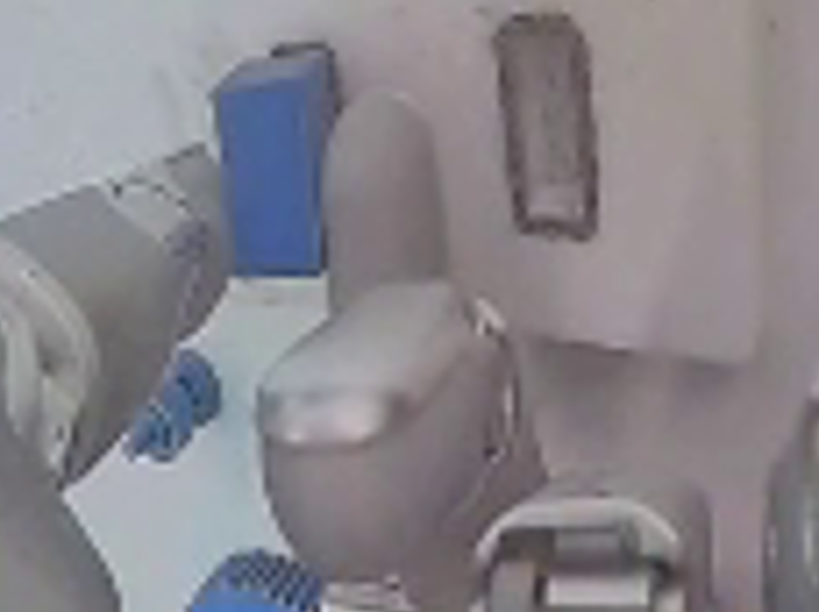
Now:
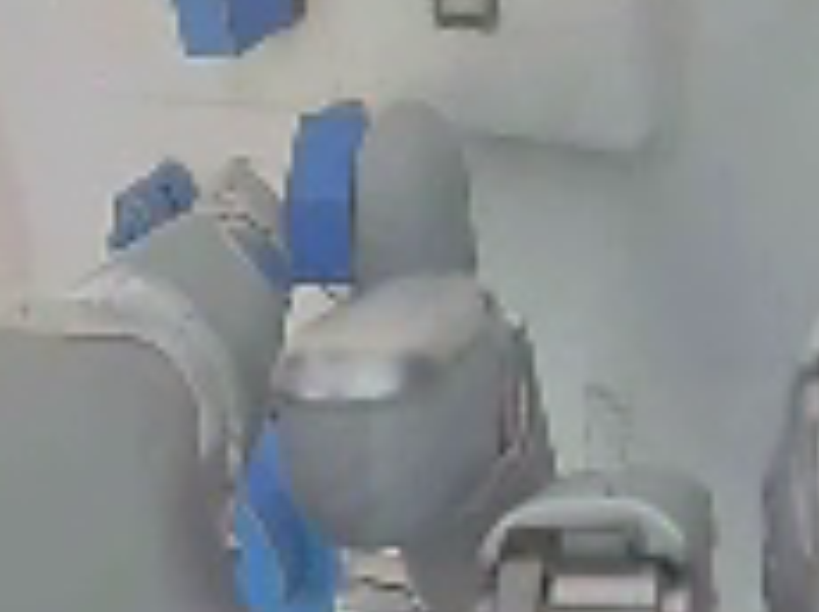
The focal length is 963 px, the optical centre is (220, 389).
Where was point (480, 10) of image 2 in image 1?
[573, 216]
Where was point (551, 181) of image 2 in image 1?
[634, 381]
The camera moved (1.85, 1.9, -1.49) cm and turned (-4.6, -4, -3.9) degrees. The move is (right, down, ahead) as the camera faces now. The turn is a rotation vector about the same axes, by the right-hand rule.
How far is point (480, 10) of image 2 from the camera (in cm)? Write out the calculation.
Same point in image 1: (573, 216)
Lens distortion: too large to triangulate
Depth by eye ~ 12.9 cm
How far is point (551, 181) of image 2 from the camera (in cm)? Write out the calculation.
Same point in image 1: (634, 381)
Lens distortion: too large to triangulate
Depth by eye ~ 14.4 cm
